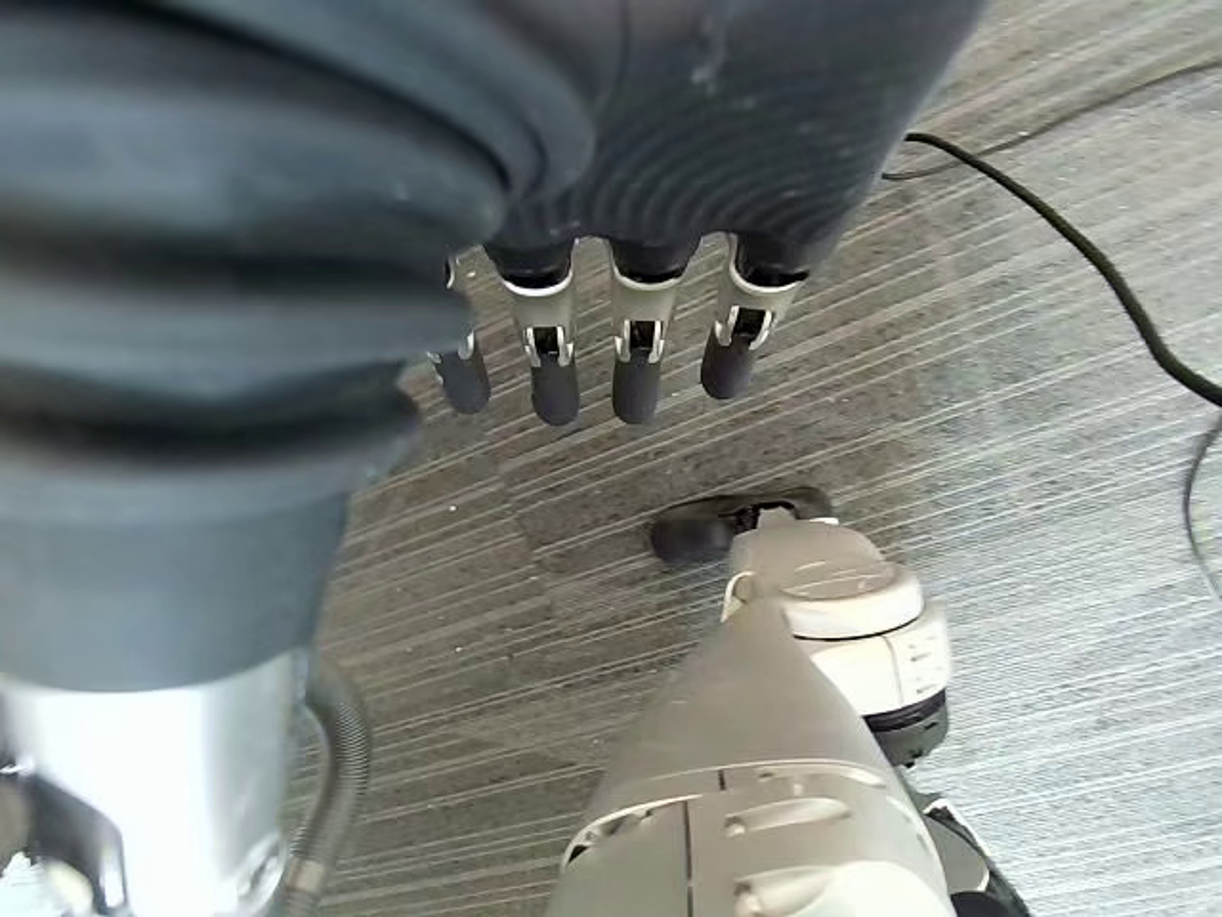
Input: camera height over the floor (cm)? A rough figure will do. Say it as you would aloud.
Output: sixty-four centimetres
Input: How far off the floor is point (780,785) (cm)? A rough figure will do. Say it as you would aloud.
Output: forty-seven centimetres
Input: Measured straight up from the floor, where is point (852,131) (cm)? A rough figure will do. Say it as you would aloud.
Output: fifty-five centimetres
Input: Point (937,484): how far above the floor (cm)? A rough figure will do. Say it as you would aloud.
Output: zero centimetres
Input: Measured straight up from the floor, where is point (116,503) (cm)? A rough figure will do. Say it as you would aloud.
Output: sixty centimetres
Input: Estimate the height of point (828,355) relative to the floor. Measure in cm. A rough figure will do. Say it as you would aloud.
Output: zero centimetres
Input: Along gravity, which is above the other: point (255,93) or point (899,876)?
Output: point (255,93)
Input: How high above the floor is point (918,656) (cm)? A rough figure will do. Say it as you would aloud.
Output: thirty-three centimetres
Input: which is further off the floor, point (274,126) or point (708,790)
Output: point (274,126)
